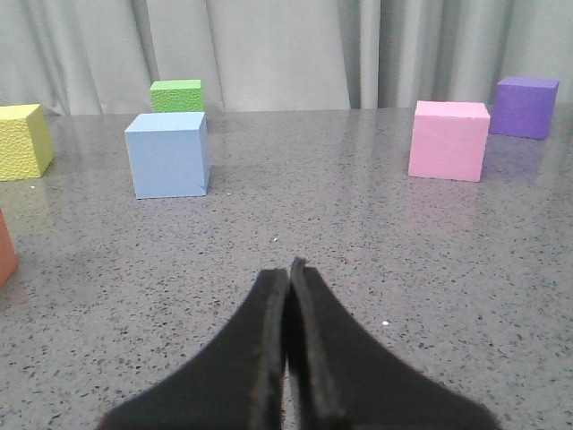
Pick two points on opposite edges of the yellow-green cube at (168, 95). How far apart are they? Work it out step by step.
Real span ≈ 6.0 cm
Edges: (150, 96), (201, 95)
Span in the image = √((201 - 150)² + (96 - 95)²) = 51 px
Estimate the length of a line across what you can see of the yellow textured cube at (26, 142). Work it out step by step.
Real span ≈ 7.6 cm
Edges: (26, 105), (26, 177)
Span in the image = 177 - 105 = 72 px
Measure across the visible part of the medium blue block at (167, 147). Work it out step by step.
Real span ≈ 7.7 cm
Edges: (166, 113), (170, 196)
Span in the image = √((170 - 166)² + (196 - 113)²) = 83 px
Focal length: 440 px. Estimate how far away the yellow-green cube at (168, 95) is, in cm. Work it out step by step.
Distance = focal length × real span / span in the image = 440 × 6.0 / 51 = 51.8 cm
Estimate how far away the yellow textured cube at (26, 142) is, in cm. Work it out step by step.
Distance = focal length × real span / span in the image = 440 × 7.6 / 72 = 46.4 cm
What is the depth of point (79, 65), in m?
0.66
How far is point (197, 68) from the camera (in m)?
0.65
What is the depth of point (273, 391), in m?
0.07
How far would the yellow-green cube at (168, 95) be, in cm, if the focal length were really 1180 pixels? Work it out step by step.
Distance = focal length × real span / span in the image = 1180 × 6.0 / 51 = 138.8 cm
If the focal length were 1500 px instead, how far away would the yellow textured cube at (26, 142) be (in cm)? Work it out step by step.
Distance = focal length × real span / span in the image = 1500 × 7.6 / 72 = 158.3 cm
